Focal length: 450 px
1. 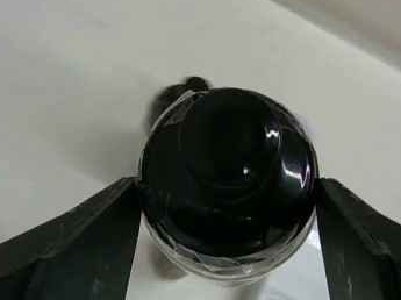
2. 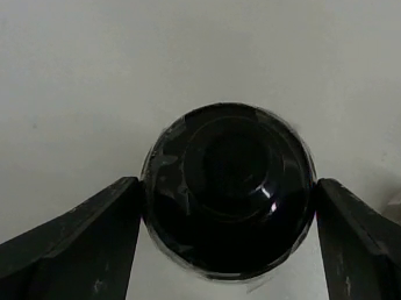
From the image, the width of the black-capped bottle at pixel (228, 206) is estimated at 53 mm.
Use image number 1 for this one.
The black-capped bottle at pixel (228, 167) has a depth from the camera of 115 mm.
